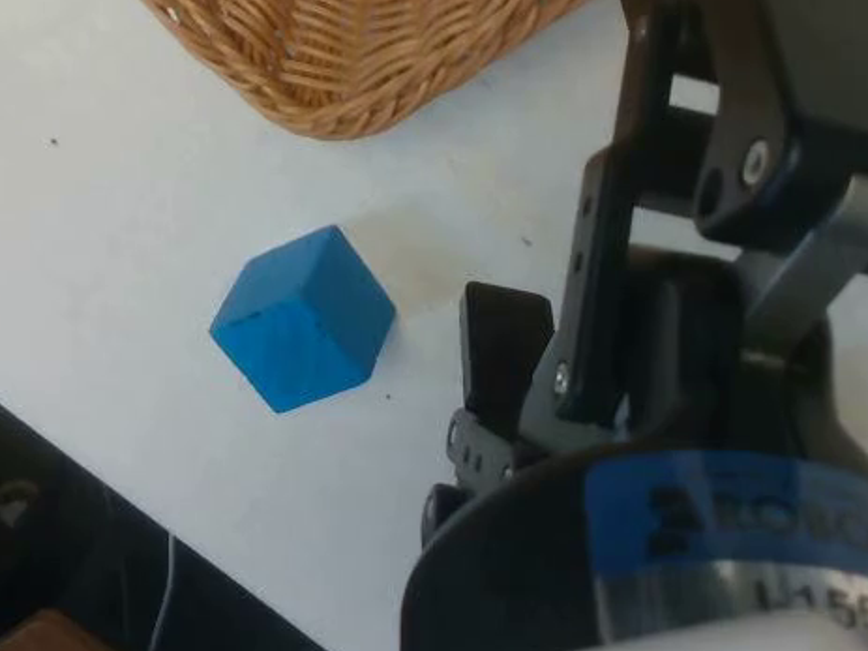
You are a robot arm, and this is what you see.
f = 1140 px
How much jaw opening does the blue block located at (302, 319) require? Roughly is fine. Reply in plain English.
Somewhere near 68 millimeters.
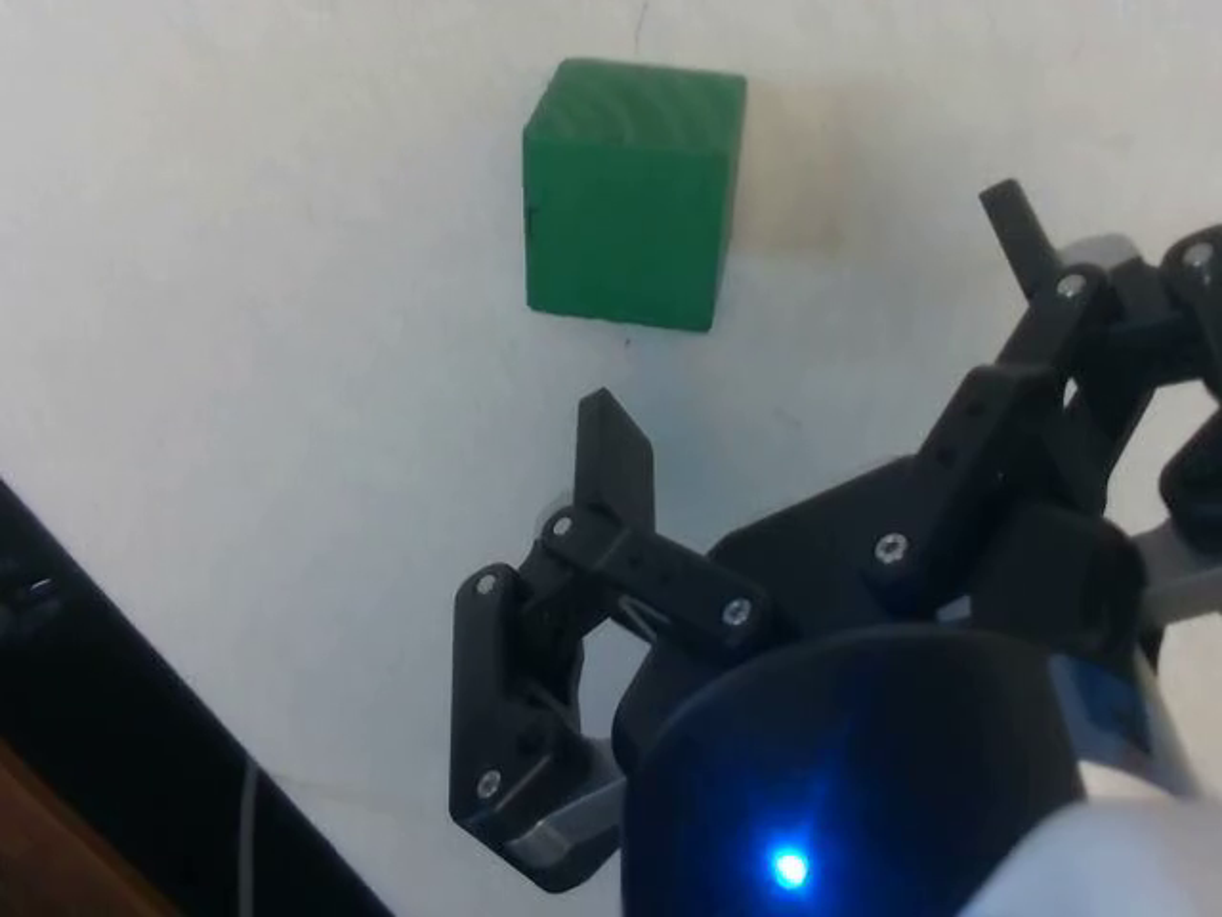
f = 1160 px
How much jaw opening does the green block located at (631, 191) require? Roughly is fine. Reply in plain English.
Somewhere near 50 millimeters.
